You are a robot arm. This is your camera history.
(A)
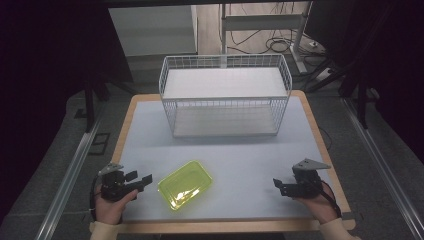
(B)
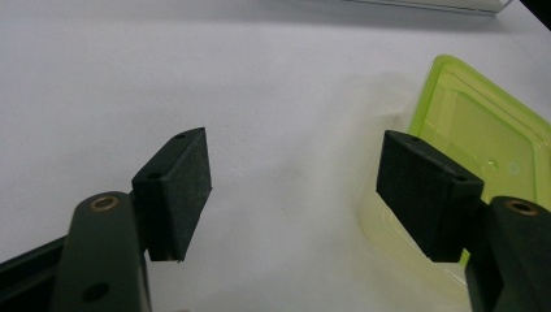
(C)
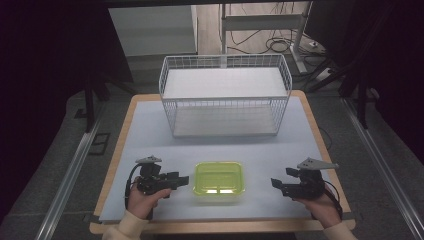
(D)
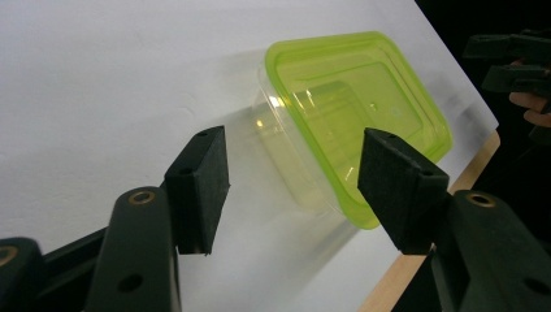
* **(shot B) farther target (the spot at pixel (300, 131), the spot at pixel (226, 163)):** the spot at pixel (300, 131)
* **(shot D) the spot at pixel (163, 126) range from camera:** 6.2 inches
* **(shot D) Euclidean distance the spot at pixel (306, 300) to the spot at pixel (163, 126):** 5.0 inches
